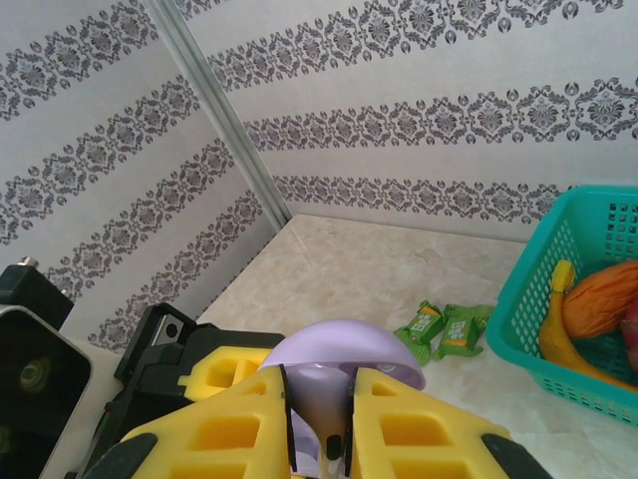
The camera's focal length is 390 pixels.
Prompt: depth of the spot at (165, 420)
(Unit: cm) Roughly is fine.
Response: 7cm

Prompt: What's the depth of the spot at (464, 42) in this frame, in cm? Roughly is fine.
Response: 45cm

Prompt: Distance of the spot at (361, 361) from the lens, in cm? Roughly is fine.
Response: 10cm

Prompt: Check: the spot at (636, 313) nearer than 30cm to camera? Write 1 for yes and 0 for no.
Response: 0

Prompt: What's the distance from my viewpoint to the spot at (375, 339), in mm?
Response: 101mm

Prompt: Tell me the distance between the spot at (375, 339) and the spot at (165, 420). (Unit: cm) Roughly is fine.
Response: 5cm

